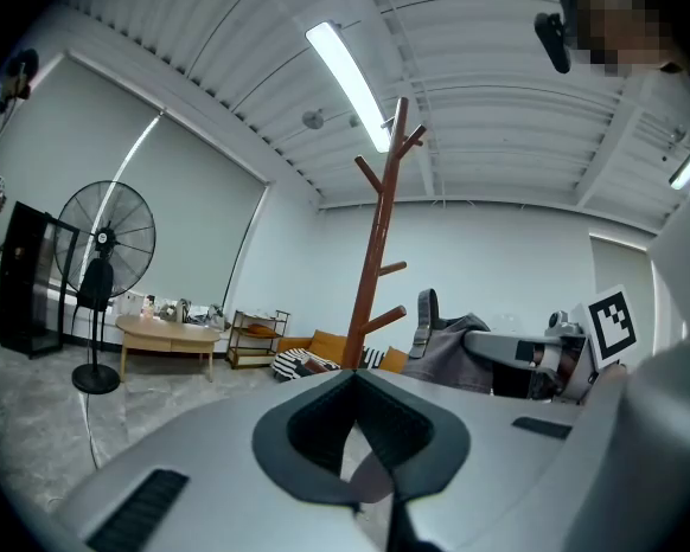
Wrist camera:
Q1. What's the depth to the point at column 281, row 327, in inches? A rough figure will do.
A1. Approximately 103 in

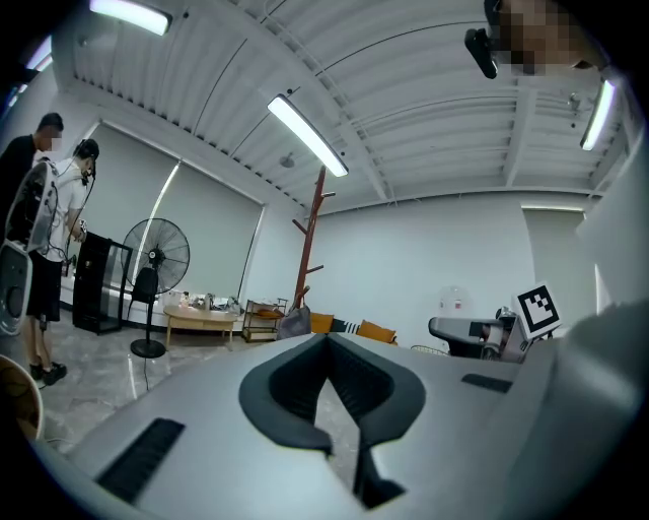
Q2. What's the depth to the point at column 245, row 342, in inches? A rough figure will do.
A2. Approximately 85 in

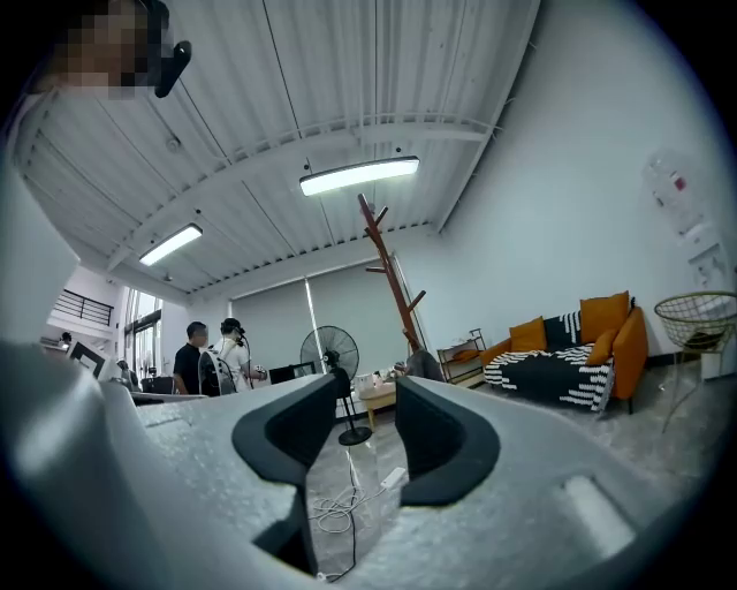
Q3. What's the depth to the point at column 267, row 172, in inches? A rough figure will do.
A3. Approximately 57 in

